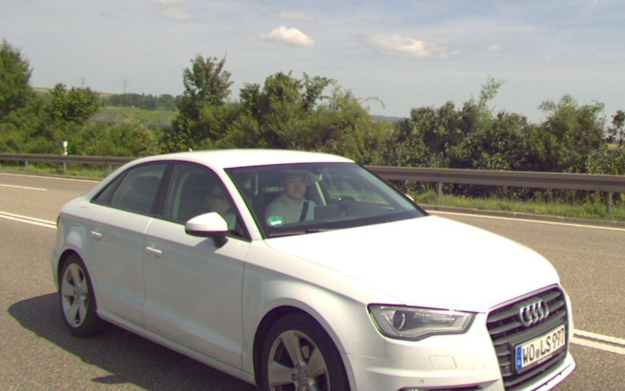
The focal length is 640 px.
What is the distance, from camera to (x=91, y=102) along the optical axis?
125ft

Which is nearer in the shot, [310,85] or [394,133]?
[394,133]

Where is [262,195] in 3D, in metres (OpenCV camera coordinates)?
(-0.44, -0.01, 5.93)

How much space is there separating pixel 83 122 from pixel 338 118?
21657 mm

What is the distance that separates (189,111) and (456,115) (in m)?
13.4

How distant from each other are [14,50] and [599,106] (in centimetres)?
4108

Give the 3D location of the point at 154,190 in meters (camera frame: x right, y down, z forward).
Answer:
(-1.50, -0.07, 6.43)

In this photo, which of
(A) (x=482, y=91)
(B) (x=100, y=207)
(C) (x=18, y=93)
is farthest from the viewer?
(C) (x=18, y=93)

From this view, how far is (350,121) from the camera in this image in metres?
21.4

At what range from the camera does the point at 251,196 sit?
6.06m

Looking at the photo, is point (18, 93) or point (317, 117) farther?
point (18, 93)

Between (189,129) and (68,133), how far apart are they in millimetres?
11145

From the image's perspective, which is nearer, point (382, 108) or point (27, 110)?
point (382, 108)

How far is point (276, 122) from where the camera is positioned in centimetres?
2302

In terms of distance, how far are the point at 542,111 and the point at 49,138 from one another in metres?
29.5

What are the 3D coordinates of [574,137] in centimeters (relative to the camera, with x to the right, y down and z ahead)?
(648, -136, 1508)

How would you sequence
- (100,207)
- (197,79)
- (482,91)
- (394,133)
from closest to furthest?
(100,207), (482,91), (394,133), (197,79)

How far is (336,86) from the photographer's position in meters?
22.7

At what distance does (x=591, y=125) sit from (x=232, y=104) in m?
14.9

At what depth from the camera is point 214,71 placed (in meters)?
27.2

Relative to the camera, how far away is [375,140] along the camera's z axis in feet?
62.2

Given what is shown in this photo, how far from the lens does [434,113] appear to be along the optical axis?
18247 millimetres

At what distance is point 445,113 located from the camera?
17850 millimetres
